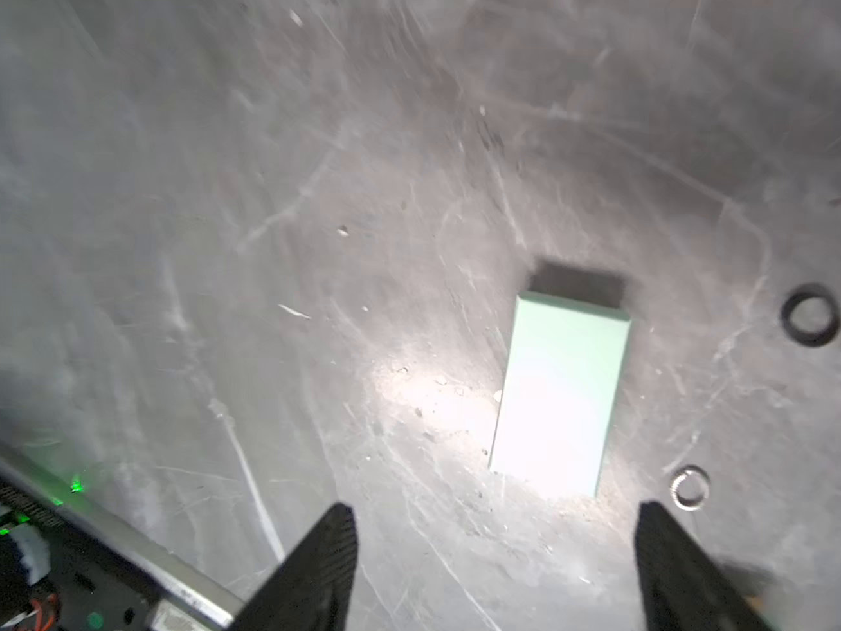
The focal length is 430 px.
remaining stroke from the fingertips to the mint-green box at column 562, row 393: 0.091 m.
required lateral move for the mint-green box: Right.
